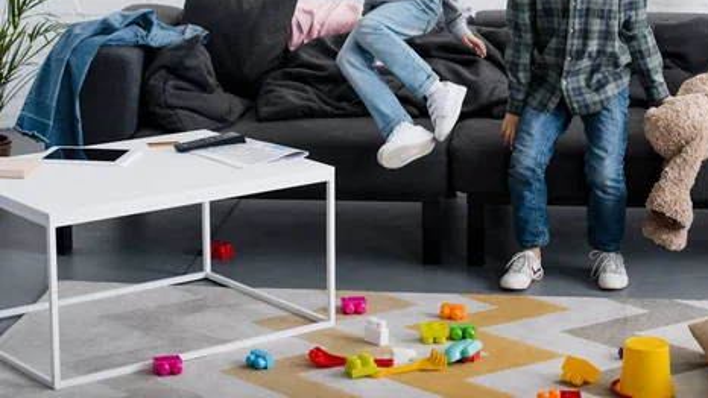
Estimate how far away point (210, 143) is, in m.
3.433
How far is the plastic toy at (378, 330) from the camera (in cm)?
316.0
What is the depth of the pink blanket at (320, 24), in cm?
442.6
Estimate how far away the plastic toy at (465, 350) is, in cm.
305.9
